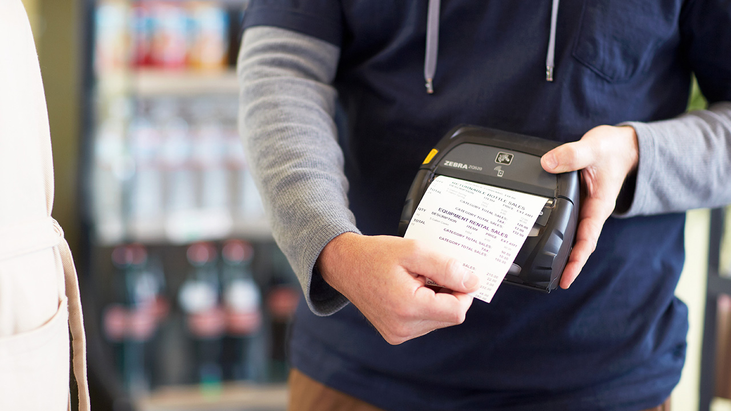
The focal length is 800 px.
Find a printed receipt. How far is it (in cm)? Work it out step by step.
Position in the image: (476, 226)
Opposite edges: (419, 206), (522, 241)
Apparent size = sqrt((522 - 419)**2 + (241 - 206)**2) = 109 px
Actual size ~ 9.9 cm
Distance from the camera = focal length * actual size / apparent size = 800 * 9.9 / 109 = 72.7 cm
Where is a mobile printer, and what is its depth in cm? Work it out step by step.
Position in the image: (512, 176)
Opposite edges: (445, 136), (569, 249)
Apparent size = sqrt((569 - 445)**2 + (249 - 136)**2) = 168 px
Actual size ~ 15.9 cm
Distance from the camera = focal length * actual size / apparent size = 800 * 15.9 / 168 = 75.7 cm
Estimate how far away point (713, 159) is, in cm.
84.2
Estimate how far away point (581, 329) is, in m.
0.866
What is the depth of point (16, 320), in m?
0.620
